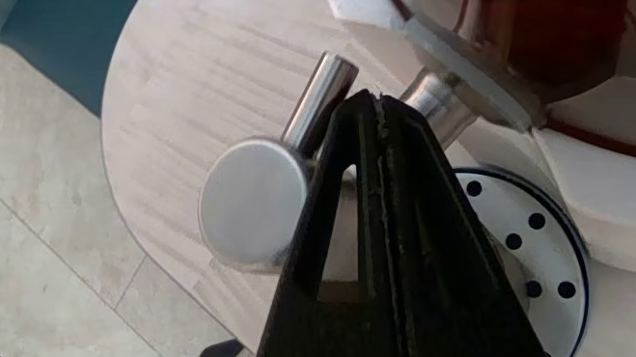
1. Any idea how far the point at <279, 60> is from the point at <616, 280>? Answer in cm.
24.4 cm
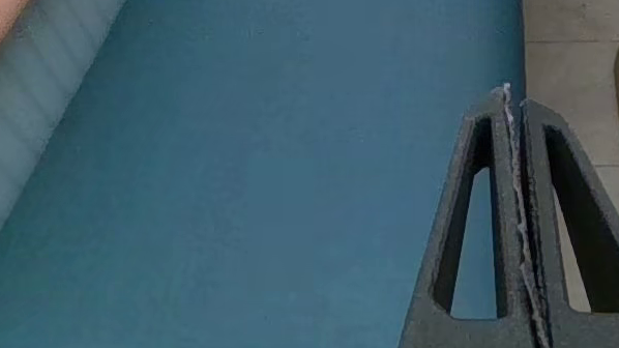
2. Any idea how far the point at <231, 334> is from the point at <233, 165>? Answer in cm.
18.1 cm
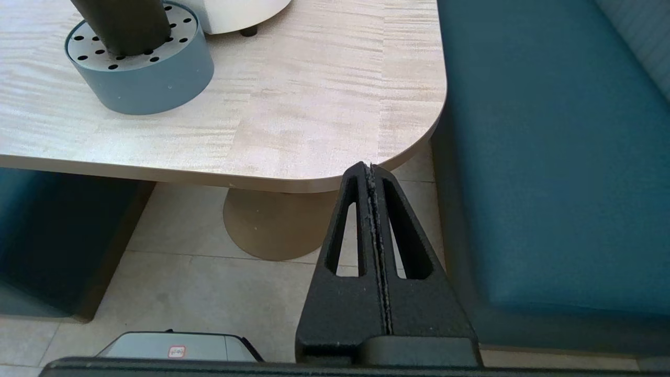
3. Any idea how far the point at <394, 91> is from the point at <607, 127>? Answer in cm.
59.8 cm
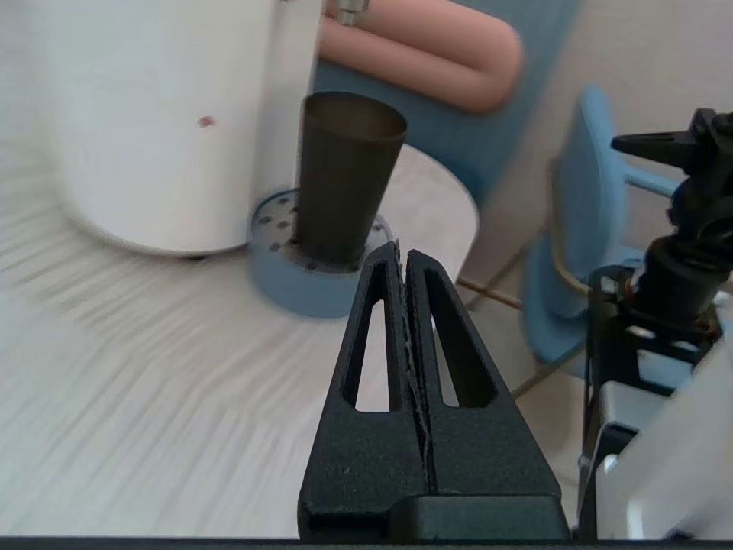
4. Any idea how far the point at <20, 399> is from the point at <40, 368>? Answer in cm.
2.5 cm
